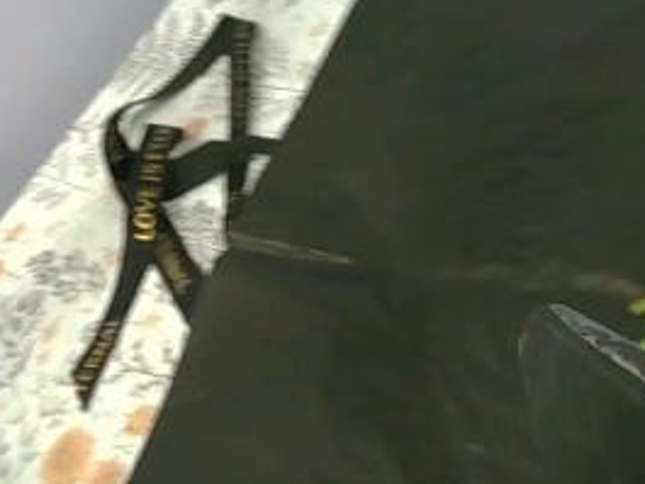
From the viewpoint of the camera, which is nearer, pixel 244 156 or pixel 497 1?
pixel 497 1

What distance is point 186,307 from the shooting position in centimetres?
54.9

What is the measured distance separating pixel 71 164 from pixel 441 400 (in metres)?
0.415

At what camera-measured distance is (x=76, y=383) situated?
0.569m

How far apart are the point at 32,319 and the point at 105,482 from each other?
16.9 centimetres

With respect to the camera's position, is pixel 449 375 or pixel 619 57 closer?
pixel 449 375

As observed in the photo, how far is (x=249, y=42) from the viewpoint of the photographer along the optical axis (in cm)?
66.0

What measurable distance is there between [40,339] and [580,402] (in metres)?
0.537

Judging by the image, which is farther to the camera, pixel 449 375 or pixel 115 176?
pixel 115 176

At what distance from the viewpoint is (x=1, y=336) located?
64.7cm

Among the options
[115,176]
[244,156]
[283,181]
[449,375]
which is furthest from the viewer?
[115,176]

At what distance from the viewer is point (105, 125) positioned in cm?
69.6

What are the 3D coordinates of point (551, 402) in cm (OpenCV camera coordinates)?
(3.3, 2.3, 14.2)

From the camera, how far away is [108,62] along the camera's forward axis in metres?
0.841

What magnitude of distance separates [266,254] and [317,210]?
36 millimetres

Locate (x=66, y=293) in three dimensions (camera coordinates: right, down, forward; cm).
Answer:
(-17.1, 3.4, 62.9)

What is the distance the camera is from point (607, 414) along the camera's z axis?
0.119 m

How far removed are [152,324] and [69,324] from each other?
80 millimetres

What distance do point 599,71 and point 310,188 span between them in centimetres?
16.1

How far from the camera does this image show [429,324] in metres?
0.441

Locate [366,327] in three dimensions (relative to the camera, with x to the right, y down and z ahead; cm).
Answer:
(2.0, 4.0, 45.8)

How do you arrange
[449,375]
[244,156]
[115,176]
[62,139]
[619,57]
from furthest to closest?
[62,139], [115,176], [244,156], [619,57], [449,375]

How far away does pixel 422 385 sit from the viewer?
426 millimetres
